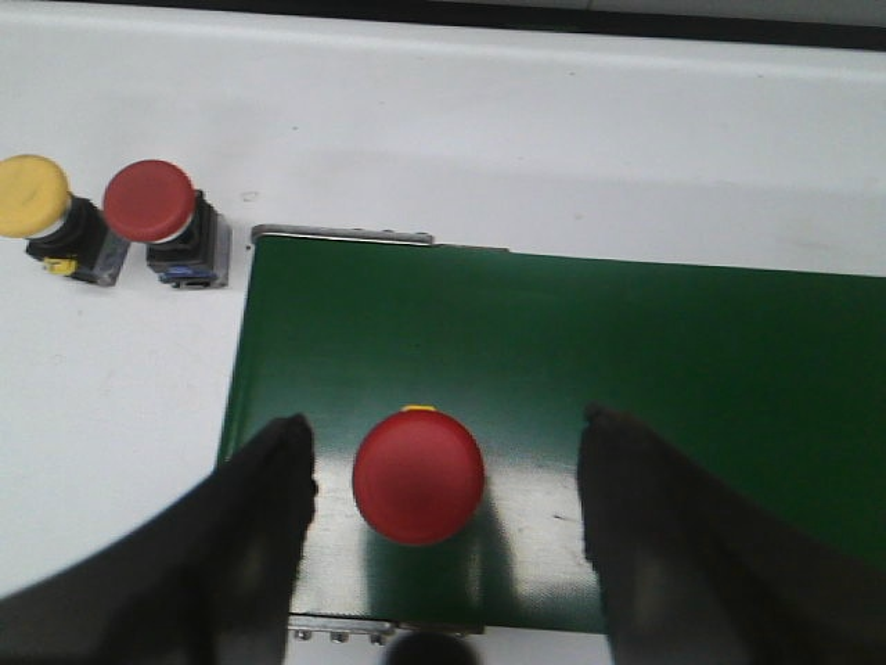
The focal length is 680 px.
the red-capped button at (148,197) physical width: 37 mm
the red button at (420,460) grasp width: 35 mm
estimated depth of the yellow button at (35,194): 294 mm
